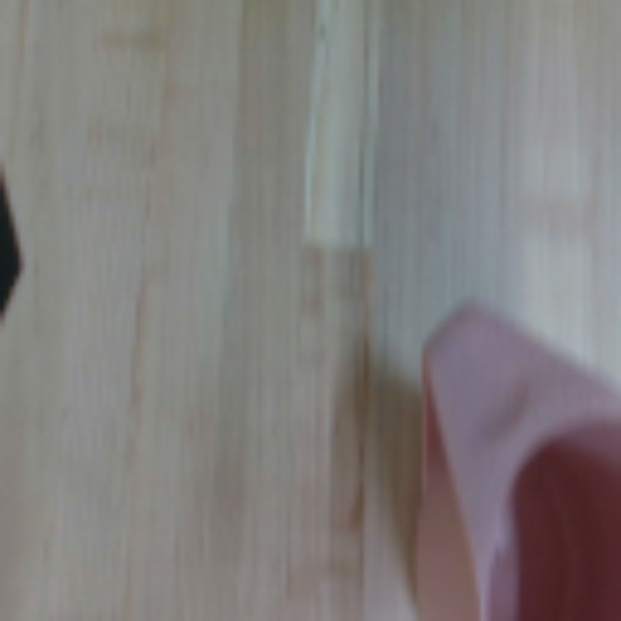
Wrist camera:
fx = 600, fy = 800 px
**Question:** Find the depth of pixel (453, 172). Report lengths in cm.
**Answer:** ~27.2 centimeters.

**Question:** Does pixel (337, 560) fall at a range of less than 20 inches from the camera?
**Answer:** Yes.

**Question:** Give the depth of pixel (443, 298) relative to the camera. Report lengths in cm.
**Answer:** ~26.7 centimeters.

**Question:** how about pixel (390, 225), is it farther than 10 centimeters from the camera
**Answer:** Yes.

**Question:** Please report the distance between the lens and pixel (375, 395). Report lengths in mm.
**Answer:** ~264 millimeters.

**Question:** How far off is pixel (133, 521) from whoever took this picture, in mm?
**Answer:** ~261 millimeters.

